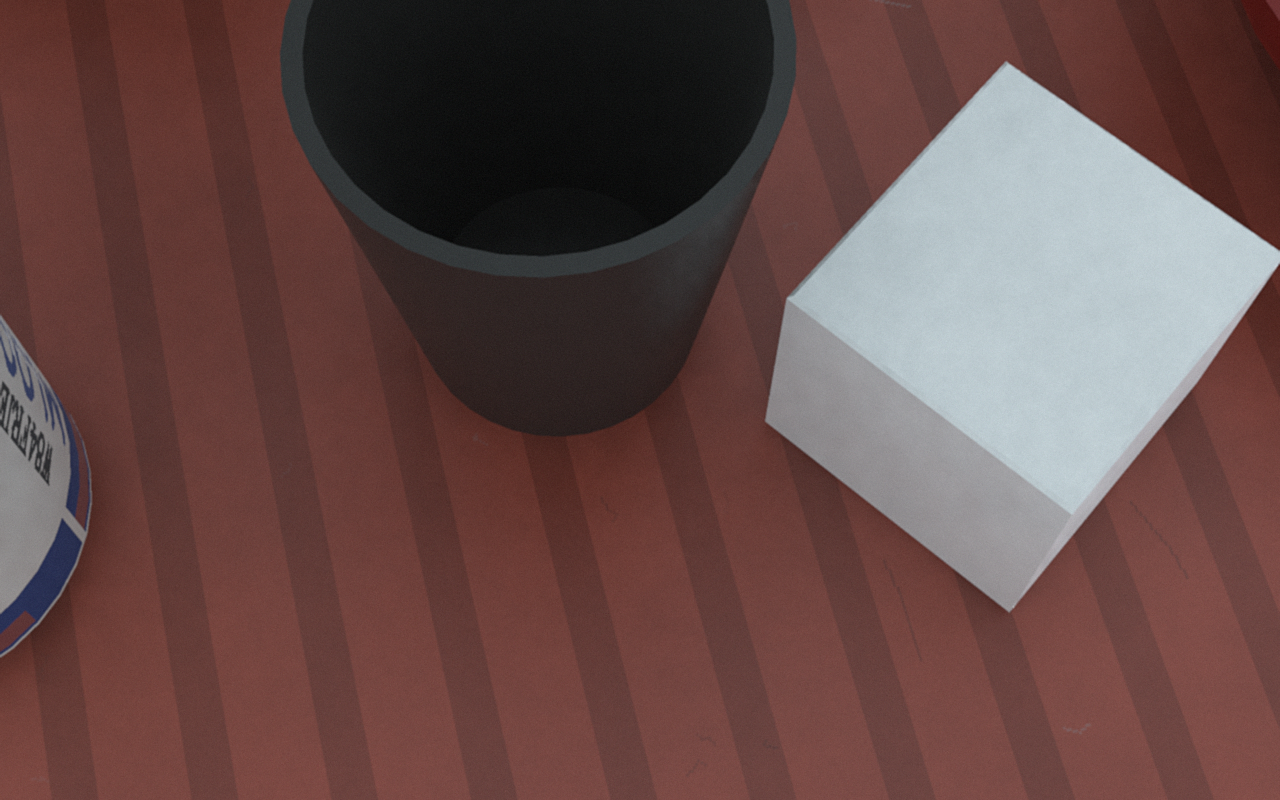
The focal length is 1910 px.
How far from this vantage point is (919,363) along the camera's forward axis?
27.3cm

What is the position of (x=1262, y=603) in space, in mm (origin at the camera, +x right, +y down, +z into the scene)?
(101, 33, 309)

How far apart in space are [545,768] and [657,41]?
0.375ft

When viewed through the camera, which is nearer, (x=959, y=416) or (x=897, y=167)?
(x=959, y=416)

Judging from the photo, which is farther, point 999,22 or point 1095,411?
point 999,22

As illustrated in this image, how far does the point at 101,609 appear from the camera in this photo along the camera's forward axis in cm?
30.8

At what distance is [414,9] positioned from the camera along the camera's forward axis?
283 mm

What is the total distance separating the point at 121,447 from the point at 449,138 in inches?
2.98

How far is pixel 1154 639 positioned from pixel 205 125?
18.7 cm

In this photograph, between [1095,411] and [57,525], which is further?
[57,525]

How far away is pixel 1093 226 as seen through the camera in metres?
0.281

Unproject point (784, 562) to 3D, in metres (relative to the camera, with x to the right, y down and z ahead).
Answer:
(0.024, 0.027, 0.312)

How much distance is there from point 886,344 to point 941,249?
0.70 inches

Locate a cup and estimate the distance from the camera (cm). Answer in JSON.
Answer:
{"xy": [543, 178], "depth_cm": 33.1}

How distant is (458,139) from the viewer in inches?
12.32

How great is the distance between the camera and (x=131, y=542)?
12.30 inches

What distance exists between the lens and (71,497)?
0.298 m

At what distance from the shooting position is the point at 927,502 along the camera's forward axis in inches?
11.71
